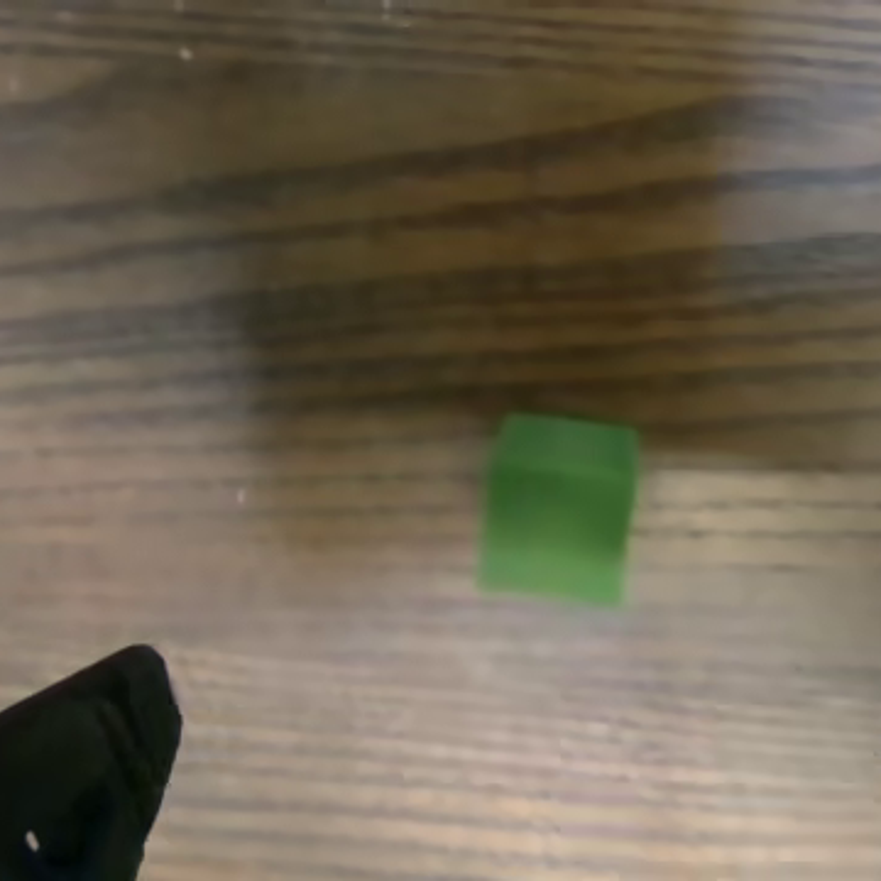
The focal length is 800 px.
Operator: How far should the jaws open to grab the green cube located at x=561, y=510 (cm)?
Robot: 2.6
